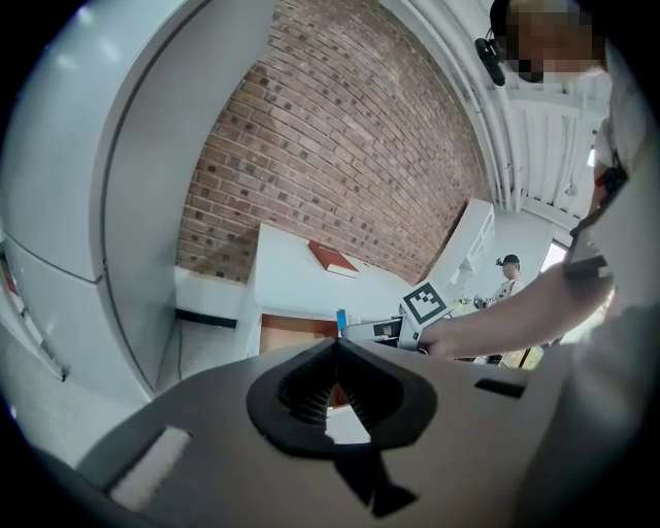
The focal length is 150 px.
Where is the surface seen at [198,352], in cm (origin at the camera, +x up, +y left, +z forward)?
(-51.4, 74.7, 65.4)

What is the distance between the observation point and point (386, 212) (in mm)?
1089

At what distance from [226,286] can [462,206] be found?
237.9 cm

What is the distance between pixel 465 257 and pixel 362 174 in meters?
1.40

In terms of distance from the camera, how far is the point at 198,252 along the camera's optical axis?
0.71 m

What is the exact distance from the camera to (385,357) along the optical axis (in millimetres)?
75

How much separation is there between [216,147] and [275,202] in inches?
15.80

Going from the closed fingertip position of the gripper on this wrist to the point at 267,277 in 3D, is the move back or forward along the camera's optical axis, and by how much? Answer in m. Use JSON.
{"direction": "forward", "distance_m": 0.272}

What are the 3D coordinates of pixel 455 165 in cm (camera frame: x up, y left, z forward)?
(92.4, -119.5, 115.7)

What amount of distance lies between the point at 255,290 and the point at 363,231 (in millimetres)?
903

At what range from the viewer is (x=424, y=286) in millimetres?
227

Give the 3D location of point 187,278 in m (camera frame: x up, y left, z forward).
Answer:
(-0.103, 0.812, 0.701)

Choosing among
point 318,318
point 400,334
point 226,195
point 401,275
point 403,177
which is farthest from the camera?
point 401,275

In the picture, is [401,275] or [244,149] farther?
[401,275]

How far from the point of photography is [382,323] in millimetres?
241

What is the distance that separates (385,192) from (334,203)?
38.6cm

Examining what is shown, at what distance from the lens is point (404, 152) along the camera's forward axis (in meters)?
0.91

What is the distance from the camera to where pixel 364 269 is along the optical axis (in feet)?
3.22

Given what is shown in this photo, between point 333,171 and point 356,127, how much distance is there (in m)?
0.30

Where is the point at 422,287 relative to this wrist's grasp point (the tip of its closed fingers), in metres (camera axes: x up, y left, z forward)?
(0.011, -0.135, 0.118)

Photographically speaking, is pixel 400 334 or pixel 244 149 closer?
pixel 400 334

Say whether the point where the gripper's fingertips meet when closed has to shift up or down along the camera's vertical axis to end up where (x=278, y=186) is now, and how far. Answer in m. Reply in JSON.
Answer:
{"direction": "up", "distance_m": 0.436}

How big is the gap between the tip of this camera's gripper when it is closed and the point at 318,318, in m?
0.37

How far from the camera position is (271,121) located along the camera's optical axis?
576 millimetres

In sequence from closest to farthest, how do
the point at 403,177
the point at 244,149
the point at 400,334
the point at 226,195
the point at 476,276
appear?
the point at 400,334 < the point at 244,149 < the point at 226,195 < the point at 403,177 < the point at 476,276

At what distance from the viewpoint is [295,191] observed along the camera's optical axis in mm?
787

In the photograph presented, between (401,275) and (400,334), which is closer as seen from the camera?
(400,334)
